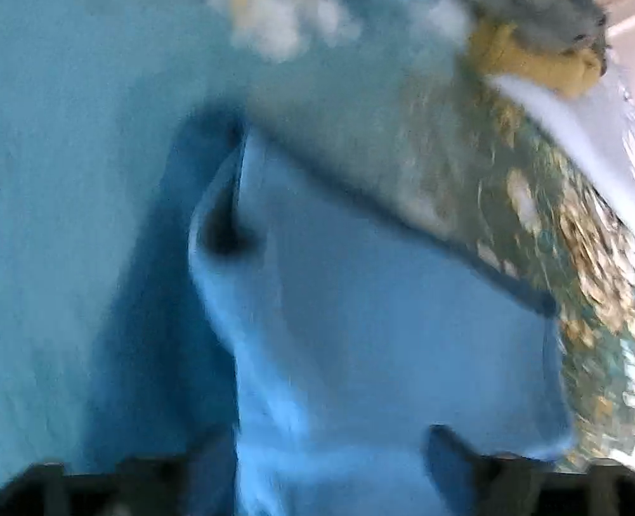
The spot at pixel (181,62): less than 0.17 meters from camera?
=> no
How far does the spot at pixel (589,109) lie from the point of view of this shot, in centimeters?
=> roughly 72.5 centimeters
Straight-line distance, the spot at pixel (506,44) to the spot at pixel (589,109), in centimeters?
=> roughly 34.2 centimeters
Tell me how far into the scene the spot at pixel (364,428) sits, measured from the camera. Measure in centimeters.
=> roughly 24.6 centimeters
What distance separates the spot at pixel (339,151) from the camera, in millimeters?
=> roughly 381 millimeters
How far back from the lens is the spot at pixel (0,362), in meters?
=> roughly 0.191 meters
